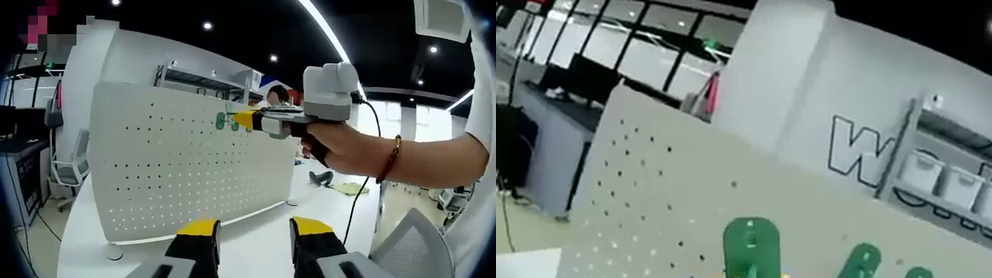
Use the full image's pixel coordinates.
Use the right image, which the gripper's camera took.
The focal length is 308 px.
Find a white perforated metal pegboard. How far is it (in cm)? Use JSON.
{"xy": [667, 230], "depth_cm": 28.6}
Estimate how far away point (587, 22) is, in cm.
461.5
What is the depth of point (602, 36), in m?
4.42
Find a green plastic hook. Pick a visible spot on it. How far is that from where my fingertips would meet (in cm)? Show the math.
Where the fingertips would meet: pixel (776, 262), depth: about 12.8 cm
Green plastic hook: pixel (748, 252), depth: about 12.7 cm
Forward = object depth - fingertip depth = 12.7 - 12.8 = -0.1 cm
Right of the fingertips: about -1.2 cm
Down from the fingertips: about -0.5 cm
Distance = sqrt(forward^2 + right^2 + down^2) = sqrt((-0.1)^2 + (-1.2)^2 + (-0.5)^2) = 1.3 cm
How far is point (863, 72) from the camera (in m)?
2.62
